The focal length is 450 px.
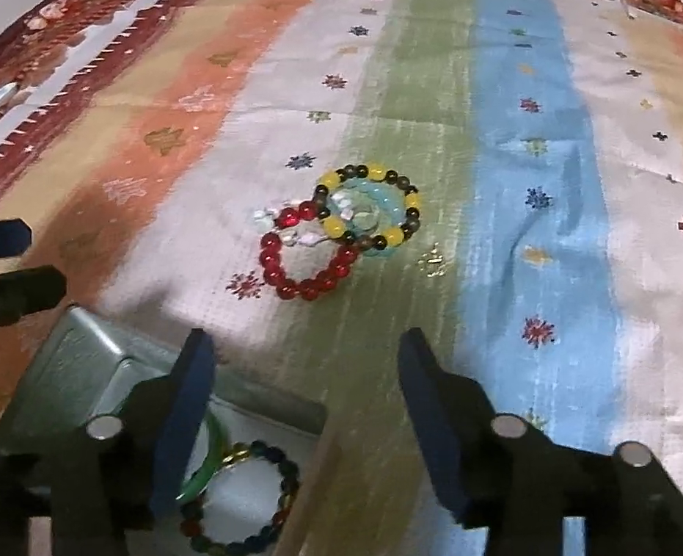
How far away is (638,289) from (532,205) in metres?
0.101

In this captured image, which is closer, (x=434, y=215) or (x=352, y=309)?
(x=352, y=309)

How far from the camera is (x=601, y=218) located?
29.5cm

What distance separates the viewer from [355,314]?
0.886 ft

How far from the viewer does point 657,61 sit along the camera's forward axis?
42.4 centimetres

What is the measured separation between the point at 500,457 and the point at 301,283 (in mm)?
217

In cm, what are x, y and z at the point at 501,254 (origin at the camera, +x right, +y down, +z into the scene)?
(10.6, -1.4, 28.6)

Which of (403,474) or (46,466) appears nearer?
(46,466)

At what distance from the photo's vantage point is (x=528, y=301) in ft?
0.862

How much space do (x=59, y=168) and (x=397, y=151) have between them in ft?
1.014

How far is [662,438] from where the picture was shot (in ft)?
0.657

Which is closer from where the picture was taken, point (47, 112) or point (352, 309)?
point (352, 309)

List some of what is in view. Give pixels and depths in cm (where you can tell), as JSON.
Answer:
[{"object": "striped cloth", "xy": [640, 227], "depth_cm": 28.9}, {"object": "tiny gold trinket", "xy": [432, 261], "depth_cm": 28.7}, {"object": "multicoloured bead bracelet", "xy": [247, 499]}, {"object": "black-and-yellow bead bracelet", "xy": [368, 212]}, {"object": "red bead bracelet", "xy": [306, 264]}]

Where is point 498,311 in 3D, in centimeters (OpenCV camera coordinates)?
(9.5, 2.2, 26.2)

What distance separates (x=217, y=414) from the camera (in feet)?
0.759

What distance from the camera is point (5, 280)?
0.126 m

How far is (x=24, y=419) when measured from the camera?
0.170 meters

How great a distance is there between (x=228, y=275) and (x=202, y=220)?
53 millimetres
